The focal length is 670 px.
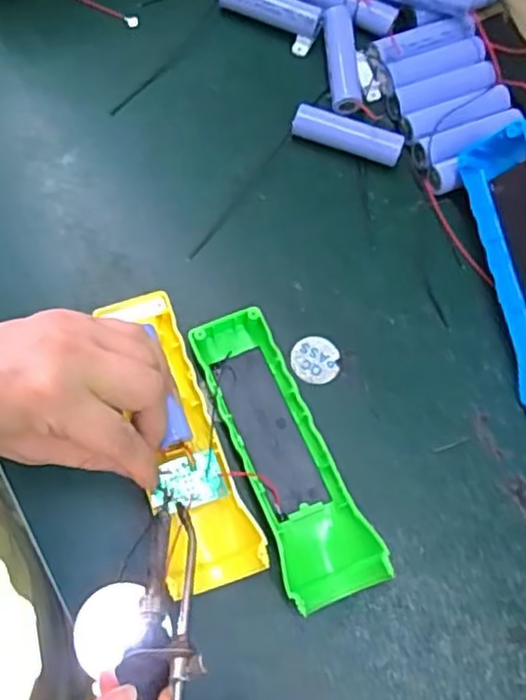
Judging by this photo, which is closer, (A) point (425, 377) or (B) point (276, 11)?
(A) point (425, 377)

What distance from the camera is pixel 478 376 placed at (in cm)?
38.3

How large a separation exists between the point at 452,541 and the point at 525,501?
4.7 cm

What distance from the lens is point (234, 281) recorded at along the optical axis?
386 mm

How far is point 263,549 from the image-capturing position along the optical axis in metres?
0.320

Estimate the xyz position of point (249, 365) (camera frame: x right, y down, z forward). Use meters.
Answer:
(-0.009, 0.009, 0.371)

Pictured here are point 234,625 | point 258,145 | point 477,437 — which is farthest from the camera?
point 258,145

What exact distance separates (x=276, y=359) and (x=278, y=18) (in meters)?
0.224

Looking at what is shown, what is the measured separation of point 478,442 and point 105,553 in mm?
210

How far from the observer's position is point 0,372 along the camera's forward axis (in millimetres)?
264

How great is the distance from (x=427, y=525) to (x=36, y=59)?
0.369 metres

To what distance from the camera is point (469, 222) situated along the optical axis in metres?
0.402

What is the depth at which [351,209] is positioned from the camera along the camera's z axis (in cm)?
40.9

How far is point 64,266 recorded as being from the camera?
1.258 ft

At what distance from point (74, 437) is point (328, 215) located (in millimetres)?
214

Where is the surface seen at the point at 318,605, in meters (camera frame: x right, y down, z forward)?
(0.026, 0.127, 0.329)

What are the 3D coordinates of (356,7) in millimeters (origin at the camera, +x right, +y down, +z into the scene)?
(56, -215, 434)

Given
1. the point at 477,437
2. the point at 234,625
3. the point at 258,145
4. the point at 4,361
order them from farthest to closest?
the point at 258,145 → the point at 477,437 → the point at 234,625 → the point at 4,361

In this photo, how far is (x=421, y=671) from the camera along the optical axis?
335 millimetres

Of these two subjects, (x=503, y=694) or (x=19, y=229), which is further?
(x=19, y=229)

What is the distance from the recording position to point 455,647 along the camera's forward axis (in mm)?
340

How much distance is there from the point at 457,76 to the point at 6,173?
0.918 ft

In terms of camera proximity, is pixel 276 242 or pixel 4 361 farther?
pixel 276 242
